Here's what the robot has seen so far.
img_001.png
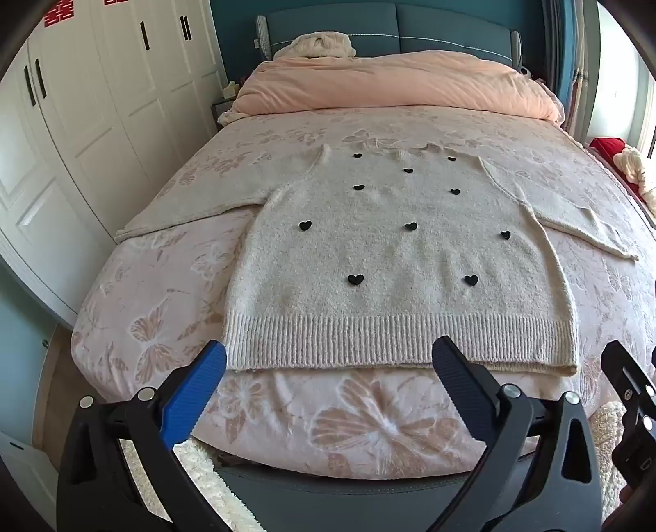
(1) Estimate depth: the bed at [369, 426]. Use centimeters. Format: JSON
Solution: {"result_cm": 20.8}
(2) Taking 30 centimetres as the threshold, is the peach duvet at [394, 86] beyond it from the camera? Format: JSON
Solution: {"result": true}
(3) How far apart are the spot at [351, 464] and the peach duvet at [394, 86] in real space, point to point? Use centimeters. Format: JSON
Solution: {"result_cm": 107.8}
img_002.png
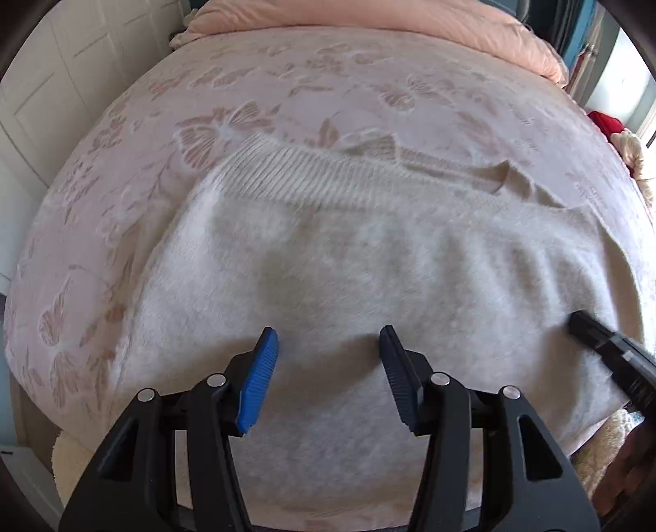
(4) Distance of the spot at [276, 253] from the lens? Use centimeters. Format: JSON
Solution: {"result_cm": 14.5}
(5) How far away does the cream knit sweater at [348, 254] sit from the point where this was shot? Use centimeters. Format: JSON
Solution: {"result_cm": 14.1}
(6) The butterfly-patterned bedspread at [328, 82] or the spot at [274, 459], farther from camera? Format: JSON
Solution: {"result": "butterfly-patterned bedspread at [328, 82]"}
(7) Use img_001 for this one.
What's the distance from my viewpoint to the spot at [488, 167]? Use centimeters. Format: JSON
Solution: {"result_cm": 47.1}
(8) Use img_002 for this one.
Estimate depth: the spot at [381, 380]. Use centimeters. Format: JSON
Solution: {"result_cm": 11.2}
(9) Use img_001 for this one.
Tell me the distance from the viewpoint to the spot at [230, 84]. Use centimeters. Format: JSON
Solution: {"result_cm": 139.5}
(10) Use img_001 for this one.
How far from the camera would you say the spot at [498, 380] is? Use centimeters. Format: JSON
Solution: {"result_cm": 20.9}
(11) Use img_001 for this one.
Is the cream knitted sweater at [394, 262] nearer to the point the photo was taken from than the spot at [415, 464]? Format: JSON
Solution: {"result": false}
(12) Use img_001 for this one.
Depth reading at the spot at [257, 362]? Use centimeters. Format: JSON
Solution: {"result_cm": 24.9}
